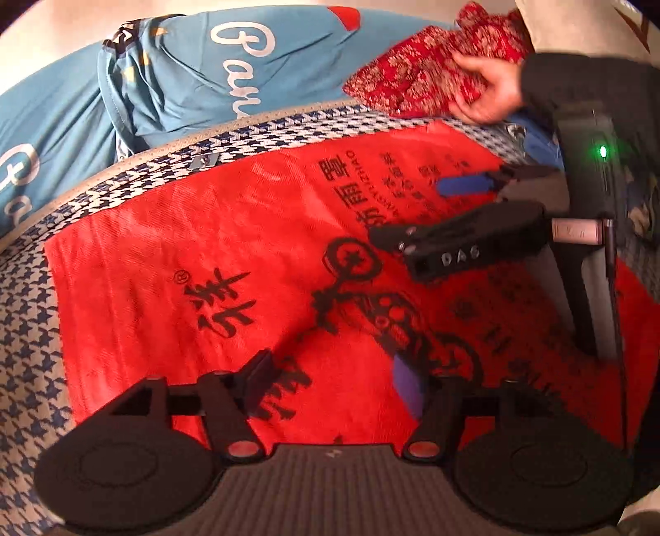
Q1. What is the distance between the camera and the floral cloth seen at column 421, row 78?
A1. I'd estimate 16.1in.

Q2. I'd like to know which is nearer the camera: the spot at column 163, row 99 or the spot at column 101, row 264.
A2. That would be the spot at column 101, row 264.

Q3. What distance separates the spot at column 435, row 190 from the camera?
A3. The depth is 11.1in.

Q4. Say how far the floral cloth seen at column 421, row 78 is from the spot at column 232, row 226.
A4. approx 16.4in

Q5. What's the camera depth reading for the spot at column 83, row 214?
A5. 9.1in or so.

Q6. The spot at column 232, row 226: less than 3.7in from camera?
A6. no

